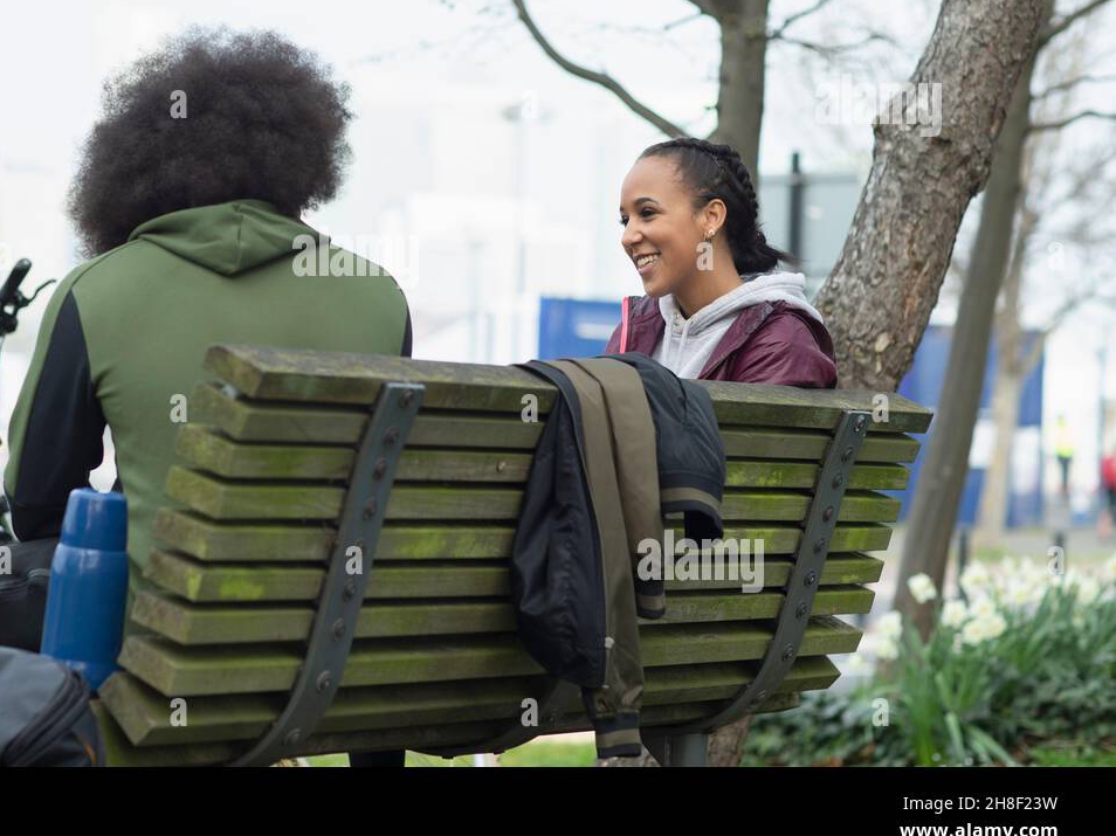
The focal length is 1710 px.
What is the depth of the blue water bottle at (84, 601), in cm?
260.2
